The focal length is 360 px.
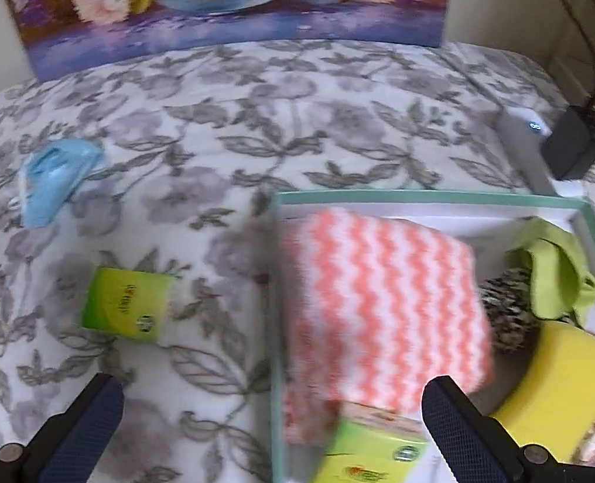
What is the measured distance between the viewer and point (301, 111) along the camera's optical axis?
332mm

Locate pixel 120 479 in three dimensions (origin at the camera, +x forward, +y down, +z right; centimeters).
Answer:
(17.6, 15.4, -11.4)

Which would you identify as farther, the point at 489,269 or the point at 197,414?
the point at 489,269

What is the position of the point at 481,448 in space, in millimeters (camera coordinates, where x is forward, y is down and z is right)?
(68, 49, 46)

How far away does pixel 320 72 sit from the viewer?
0.372m

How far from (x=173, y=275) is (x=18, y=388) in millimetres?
162

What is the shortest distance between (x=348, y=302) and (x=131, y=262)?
0.176 metres

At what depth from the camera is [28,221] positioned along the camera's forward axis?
258mm

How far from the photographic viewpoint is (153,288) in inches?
8.66

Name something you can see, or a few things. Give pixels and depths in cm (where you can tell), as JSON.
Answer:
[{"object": "coral zigzag cloth", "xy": [386, 310], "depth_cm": 17.0}, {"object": "black charger", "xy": [577, 140]}, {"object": "lime cloth", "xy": [556, 269], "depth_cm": 18.6}, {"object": "green tissue pack", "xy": [126, 307], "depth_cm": 21.3}, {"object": "yellow sponge", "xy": [562, 394], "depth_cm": 15.1}]

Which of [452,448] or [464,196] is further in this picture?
[464,196]

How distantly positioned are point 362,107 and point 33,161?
315mm

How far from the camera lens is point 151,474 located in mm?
180

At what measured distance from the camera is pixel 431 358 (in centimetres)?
17.9

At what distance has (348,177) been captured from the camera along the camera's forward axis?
0.294 meters

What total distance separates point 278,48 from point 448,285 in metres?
0.353

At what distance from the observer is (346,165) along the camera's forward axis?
30.1 cm

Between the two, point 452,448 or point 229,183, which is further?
point 229,183
